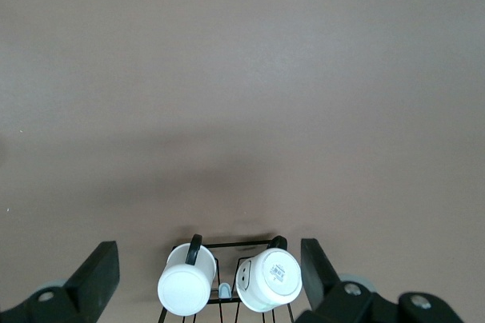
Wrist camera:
Compute the distance along the gripper's forward axis from the finger tips to the cup at (x=186, y=278). Answer: 31.2 cm.
Horizontal and vertical move so the jaws point at the cup at (x=186, y=278)? Answer: 5.7 cm left; 21.4 cm down.
